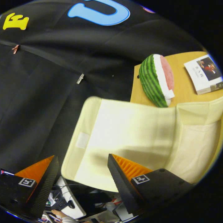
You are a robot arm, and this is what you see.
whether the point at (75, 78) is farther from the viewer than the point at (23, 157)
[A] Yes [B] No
A
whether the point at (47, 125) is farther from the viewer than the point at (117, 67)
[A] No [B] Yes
A
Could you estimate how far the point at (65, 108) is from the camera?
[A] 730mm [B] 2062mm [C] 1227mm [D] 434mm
A
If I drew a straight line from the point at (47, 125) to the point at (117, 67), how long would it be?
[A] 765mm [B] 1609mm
A
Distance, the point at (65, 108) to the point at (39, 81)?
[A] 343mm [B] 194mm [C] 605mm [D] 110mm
A
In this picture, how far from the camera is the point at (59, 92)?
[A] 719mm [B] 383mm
A
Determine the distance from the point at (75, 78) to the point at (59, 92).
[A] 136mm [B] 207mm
B
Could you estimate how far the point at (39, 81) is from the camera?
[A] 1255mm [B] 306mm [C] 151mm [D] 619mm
D
